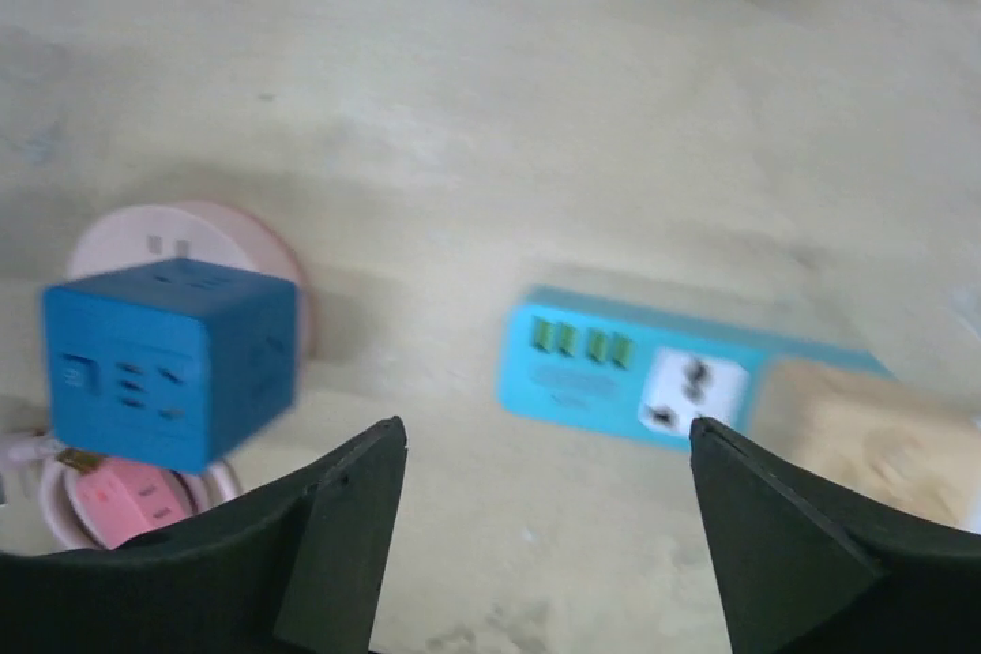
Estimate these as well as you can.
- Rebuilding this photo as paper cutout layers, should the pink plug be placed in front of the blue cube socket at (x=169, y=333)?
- no
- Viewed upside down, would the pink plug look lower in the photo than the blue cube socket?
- no
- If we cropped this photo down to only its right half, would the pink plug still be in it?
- no
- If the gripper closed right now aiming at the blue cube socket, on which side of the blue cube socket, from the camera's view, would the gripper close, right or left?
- right
